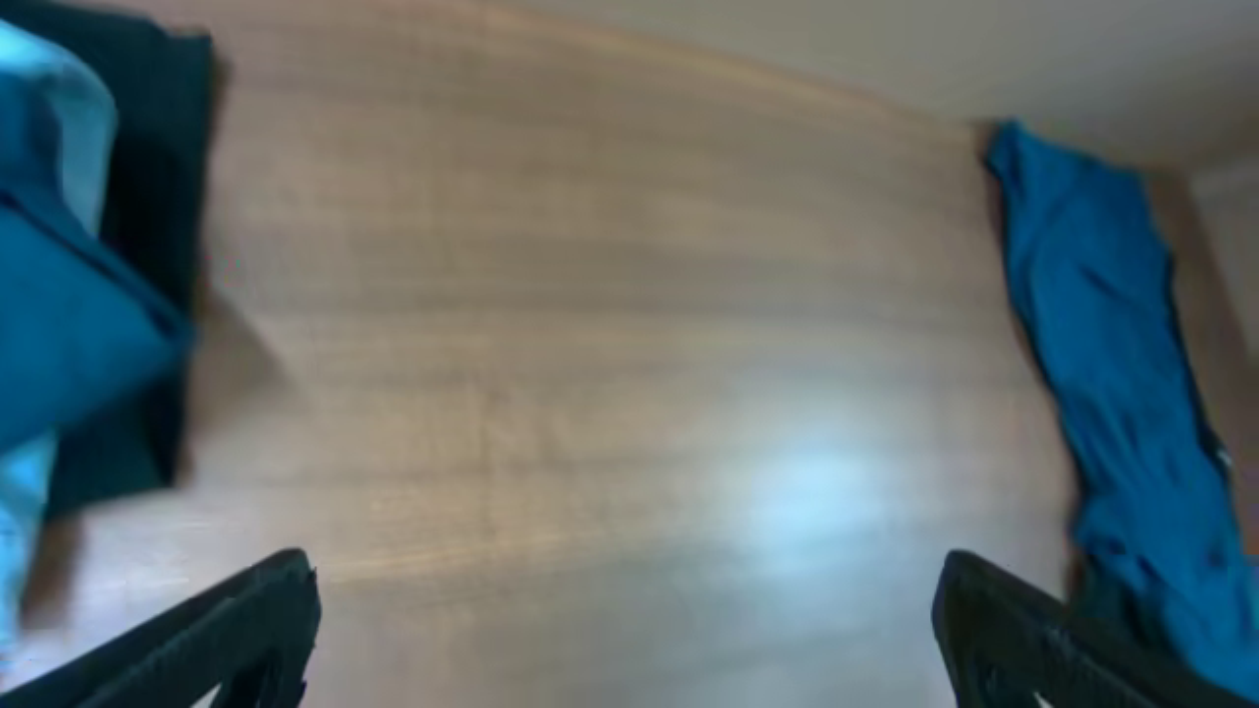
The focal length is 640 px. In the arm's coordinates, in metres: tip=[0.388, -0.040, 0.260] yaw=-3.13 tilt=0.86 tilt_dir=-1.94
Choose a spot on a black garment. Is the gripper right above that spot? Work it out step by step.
Black garment: pixel (154, 67)
Going straight down, the gripper lands at: (420, 571)
Offset right in the image: about -0.163 m
Offset up in the image: about 0.248 m
Image right, in the arm's axes = (cos(yaw), sin(yaw)) = (cos(-3.13), sin(-3.13)) = (-1.000, -0.012)
Image up, in the arm's axes = (-sin(yaw), cos(yaw)) = (0.012, -1.000)
Move = offset right * image right + offset up * image up = -0.163 * (-1.000, -0.012) + 0.248 * (0.012, -1.000) = (0.166, -0.246) m
Target = tip + move = (0.388, -0.040) + (0.166, -0.246) = (0.554, -0.286) m
Distance to move = sqrt(0.166^2 + (-0.246)^2) = 0.297 m
Lined up (within 0.02 m)? 0.297 >= 0.02, so no
